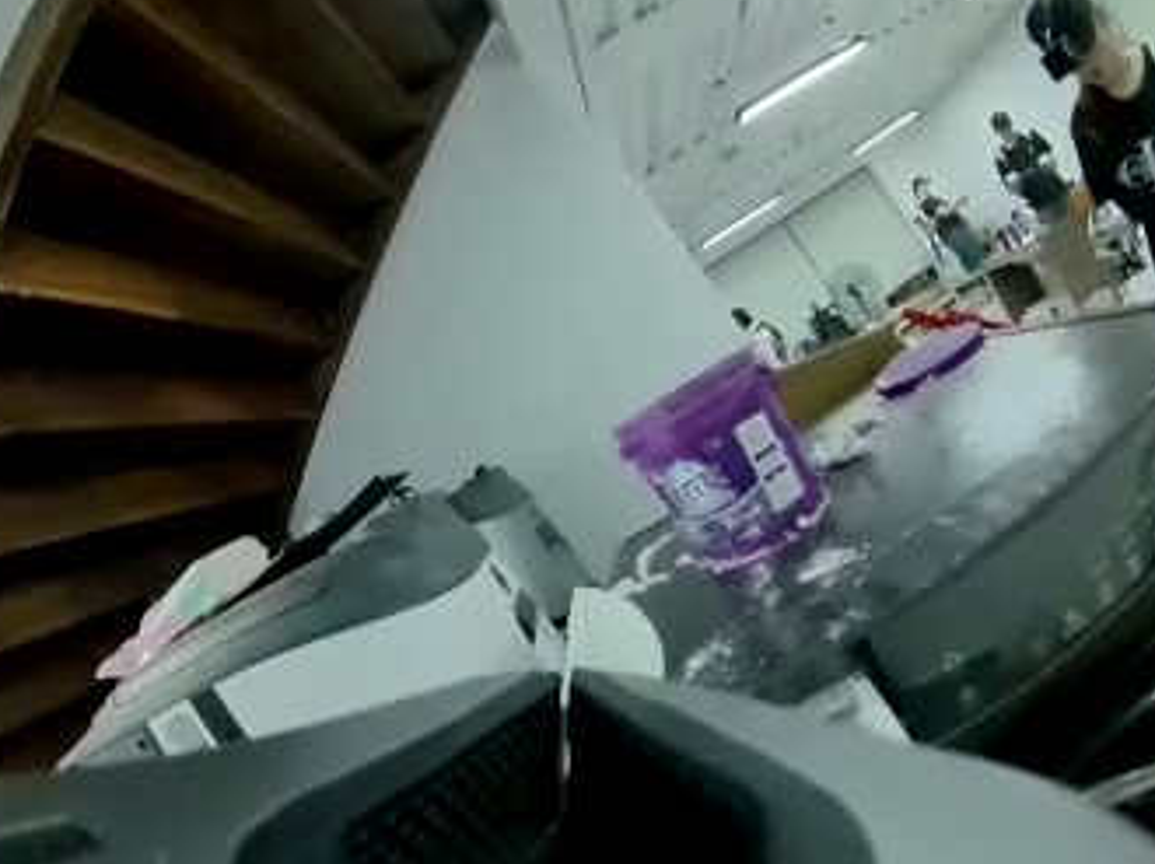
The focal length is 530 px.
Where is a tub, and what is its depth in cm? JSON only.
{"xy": [722, 452], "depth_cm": 43.1}
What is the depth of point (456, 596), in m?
0.570
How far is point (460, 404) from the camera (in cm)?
176.0
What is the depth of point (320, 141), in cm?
127.2
